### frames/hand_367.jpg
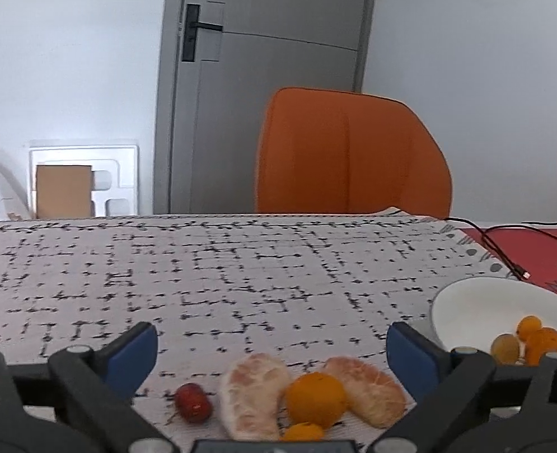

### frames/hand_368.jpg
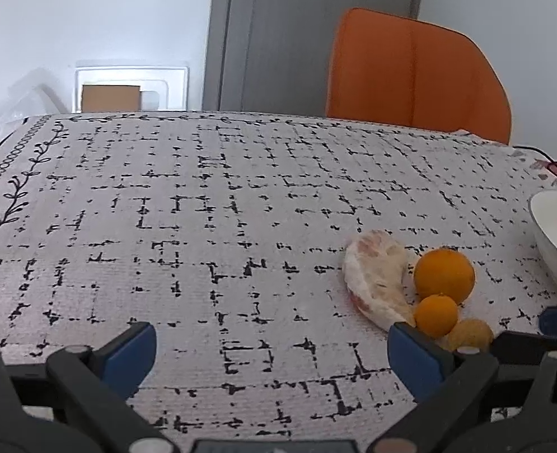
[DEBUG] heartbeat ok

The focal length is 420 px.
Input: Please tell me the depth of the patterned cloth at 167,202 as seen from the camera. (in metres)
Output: 0.297 m
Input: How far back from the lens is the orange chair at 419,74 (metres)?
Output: 0.818 m
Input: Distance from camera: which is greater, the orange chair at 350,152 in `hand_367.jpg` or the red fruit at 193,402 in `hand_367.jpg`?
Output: The orange chair
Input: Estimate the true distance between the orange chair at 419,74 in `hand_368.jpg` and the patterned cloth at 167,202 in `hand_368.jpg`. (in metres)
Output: 0.716 m
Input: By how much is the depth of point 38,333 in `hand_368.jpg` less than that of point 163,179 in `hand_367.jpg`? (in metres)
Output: 1.522 m
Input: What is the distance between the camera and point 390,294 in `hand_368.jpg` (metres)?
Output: 0.227 m
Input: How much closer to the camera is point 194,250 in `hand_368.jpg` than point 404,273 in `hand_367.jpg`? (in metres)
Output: 0.194 m
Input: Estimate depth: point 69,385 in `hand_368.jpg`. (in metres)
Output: 0.074 m
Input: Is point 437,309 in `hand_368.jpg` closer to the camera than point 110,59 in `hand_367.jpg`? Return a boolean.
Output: True
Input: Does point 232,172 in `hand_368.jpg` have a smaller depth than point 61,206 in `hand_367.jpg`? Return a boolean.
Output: True
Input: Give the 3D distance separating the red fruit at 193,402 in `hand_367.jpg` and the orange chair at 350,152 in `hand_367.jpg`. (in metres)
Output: 0.733 m
